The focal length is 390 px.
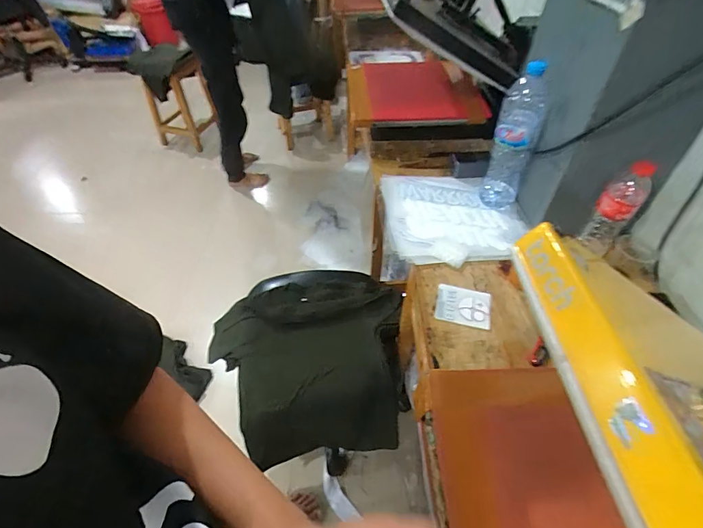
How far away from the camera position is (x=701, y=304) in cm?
75.0

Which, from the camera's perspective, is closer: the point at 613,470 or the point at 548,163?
the point at 613,470

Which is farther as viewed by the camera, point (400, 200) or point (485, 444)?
point (400, 200)

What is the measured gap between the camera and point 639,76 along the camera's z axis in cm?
62.0

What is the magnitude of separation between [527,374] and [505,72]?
36.01 inches

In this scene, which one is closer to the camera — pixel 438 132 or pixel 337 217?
pixel 438 132

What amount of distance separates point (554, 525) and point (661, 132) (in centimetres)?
69.6

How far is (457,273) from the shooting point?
2.702 feet

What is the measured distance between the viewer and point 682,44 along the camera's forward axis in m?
0.566

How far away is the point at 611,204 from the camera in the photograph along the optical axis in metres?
0.738

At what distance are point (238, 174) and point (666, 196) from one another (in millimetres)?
2212

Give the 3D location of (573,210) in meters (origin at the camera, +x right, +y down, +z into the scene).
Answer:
(0.504, -0.121, 0.884)

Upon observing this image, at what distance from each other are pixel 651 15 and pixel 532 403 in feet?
1.845

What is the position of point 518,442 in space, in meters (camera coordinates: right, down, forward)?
(0.195, 0.209, 0.457)

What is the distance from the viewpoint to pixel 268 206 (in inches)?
94.08

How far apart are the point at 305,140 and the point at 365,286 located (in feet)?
6.442

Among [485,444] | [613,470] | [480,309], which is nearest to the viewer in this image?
[613,470]

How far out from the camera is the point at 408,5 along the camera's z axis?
77.7 centimetres

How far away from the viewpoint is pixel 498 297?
2.596ft

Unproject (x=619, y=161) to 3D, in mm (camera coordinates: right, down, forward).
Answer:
(526, -202, 764)

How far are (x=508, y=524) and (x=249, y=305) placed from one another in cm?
90.6

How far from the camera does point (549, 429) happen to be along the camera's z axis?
1.475ft

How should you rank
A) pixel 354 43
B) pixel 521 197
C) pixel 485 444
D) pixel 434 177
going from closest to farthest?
pixel 485 444
pixel 521 197
pixel 434 177
pixel 354 43
